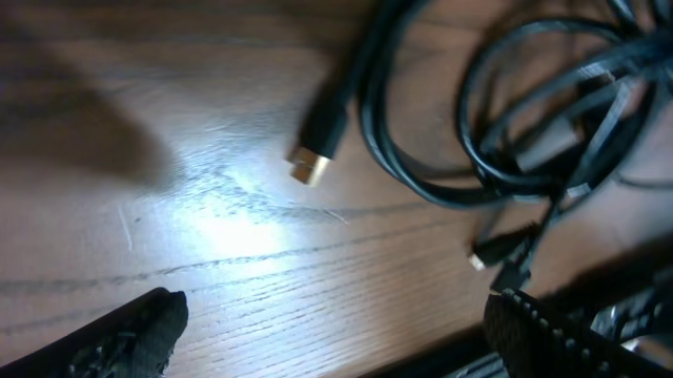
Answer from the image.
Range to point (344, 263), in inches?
7.0in.
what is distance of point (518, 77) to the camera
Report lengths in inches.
6.6in.
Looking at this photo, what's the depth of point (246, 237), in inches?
5.8in.
